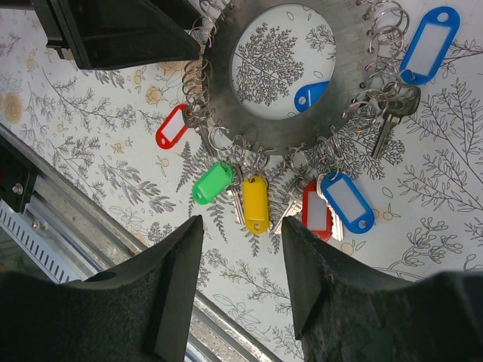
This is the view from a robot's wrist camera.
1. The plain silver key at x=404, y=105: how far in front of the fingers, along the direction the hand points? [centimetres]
around 8.6 cm
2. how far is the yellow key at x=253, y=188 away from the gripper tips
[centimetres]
around 9.5 cm
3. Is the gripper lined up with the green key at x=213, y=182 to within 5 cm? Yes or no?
no
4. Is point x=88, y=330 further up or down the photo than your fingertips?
down
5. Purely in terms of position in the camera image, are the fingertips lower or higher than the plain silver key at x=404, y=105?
lower
